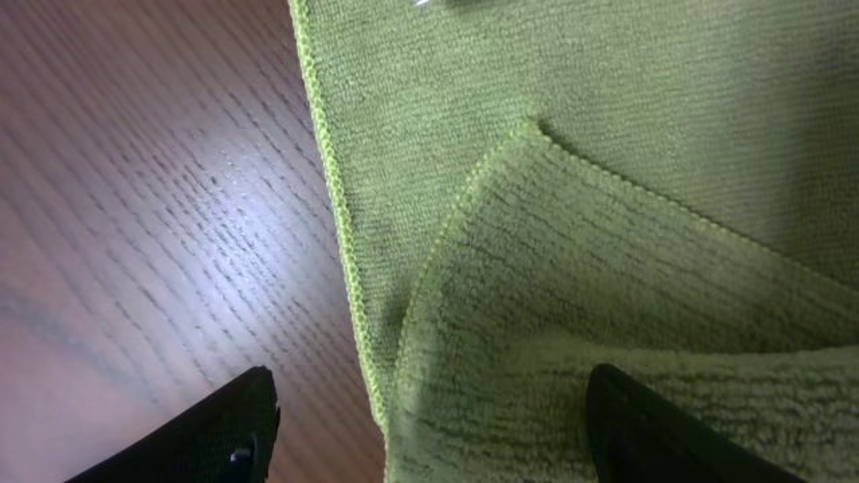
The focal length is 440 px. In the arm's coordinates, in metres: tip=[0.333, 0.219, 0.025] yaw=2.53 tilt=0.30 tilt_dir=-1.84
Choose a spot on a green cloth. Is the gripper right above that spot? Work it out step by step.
Green cloth: at (534, 270)
Spot straight below the gripper: (430, 372)
Offset right in the image ≈ 0.026 m
Offset up in the image ≈ 0.023 m
Image right, in the arm's axes = (cos(yaw), sin(yaw)) = (cos(2.53), sin(2.53)) = (-0.819, 0.574)
Image up, in the arm's axes = (-sin(yaw), cos(yaw)) = (-0.574, -0.819)
Move = offset right × image right + offset up × image up = 0.026 × (-0.819, 0.574) + 0.023 × (-0.574, -0.819) = (-0.034, -0.004) m
Goal = tip + move = (0.333, 0.219) + (-0.034, -0.004) = (0.299, 0.215) m
Distance to move = √((-0.034)² + (-0.004)²) = 0.034 m
Lined up (within 0.02 m)? 0.034 ≥ 0.02, so no
